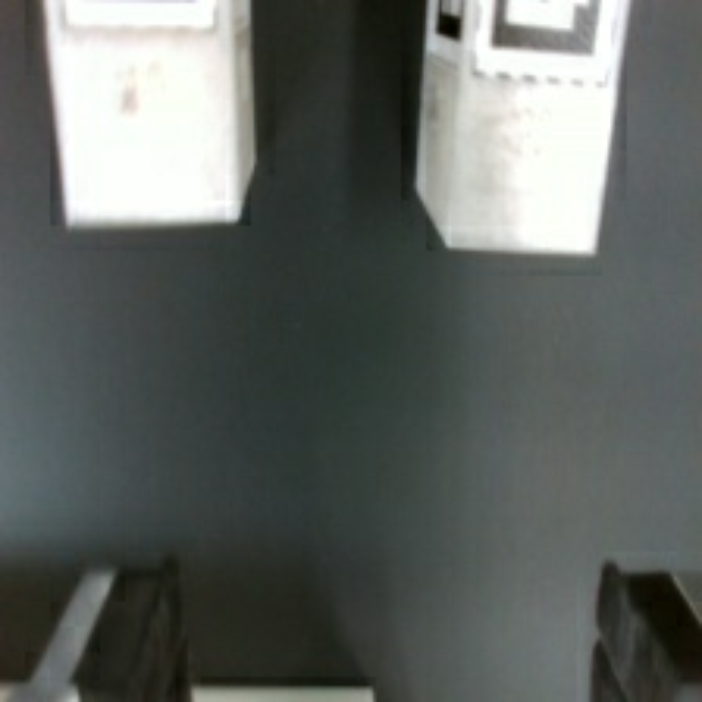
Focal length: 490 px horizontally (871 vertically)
the surface at x=396, y=656 distance to camera:
6.0 inches
the surface at x=311, y=92 distance to camera:
4.6 inches
the surface at x=111, y=183 distance to camera:
3.4 inches
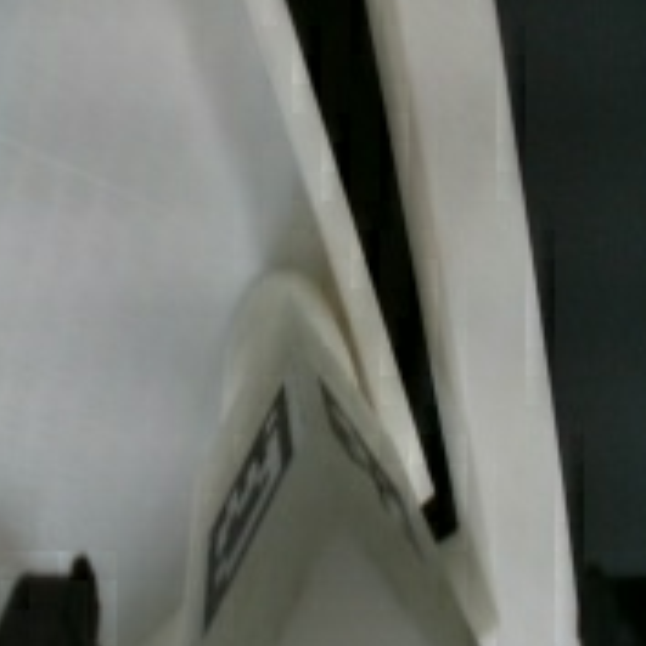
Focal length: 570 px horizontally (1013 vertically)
the surface at x=552, y=242 distance to camera:
6.7 inches
the surface at x=5, y=563 distance to camera:
6.2 inches
the surface at x=523, y=596 distance to camera:
5.9 inches
